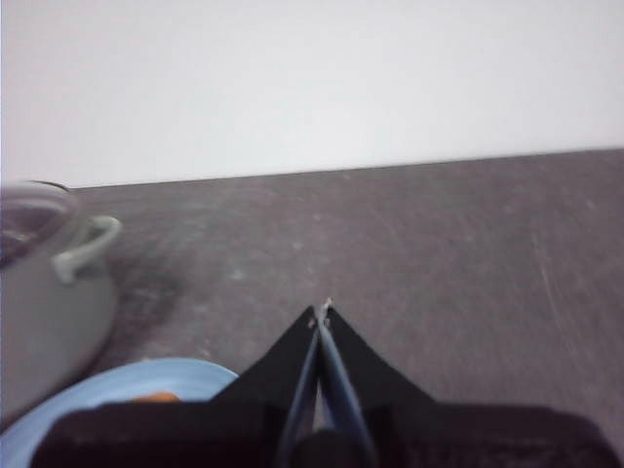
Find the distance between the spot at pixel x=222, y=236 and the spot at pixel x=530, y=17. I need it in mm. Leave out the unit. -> 539
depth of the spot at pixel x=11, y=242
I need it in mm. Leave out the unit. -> 440
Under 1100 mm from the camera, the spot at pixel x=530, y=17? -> yes
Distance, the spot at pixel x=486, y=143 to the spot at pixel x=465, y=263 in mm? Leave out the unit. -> 342
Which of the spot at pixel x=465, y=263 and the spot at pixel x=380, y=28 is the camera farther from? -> spot at pixel x=380, y=28
